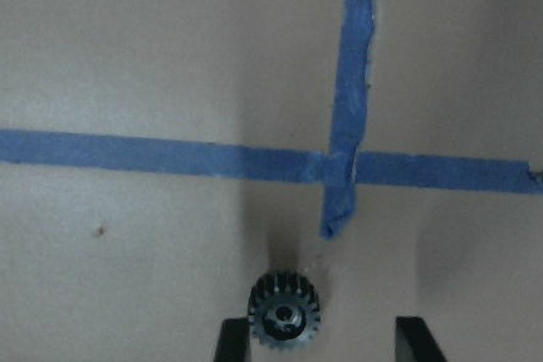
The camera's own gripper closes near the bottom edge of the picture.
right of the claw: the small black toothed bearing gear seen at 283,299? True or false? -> False.
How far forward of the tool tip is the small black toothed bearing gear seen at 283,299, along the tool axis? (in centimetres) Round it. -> Approx. 1 cm.
